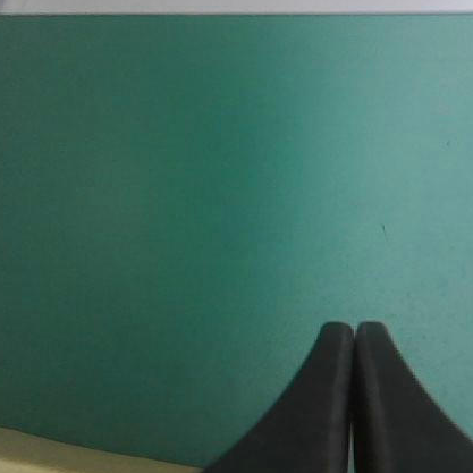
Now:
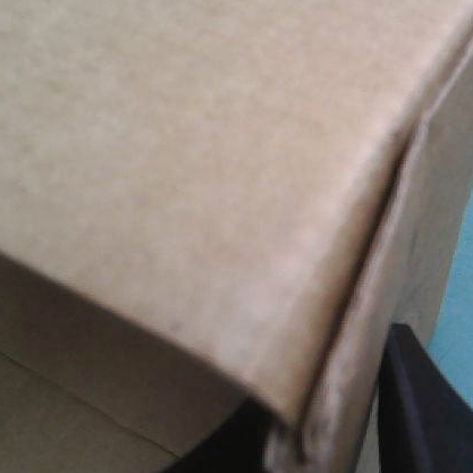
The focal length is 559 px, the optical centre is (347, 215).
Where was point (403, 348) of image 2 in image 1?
on the gripper
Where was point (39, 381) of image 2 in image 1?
out of view
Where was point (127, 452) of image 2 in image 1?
out of view
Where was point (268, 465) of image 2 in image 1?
on the gripper
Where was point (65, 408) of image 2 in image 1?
out of view
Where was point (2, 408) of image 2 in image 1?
out of view
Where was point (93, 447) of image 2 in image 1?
out of view
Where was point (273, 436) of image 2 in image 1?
on the gripper
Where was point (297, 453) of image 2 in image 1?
on the gripper
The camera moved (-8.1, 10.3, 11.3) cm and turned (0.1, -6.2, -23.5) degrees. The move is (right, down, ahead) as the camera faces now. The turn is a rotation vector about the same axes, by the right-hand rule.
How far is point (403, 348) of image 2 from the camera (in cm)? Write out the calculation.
In image 1: it moves with the camera, so can't triangulate
Depth by eye ≈ 10.4 cm
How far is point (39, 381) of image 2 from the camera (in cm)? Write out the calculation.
In image 1: out of view, so can't triangulate
Depth by eye ≈ 24.3 cm
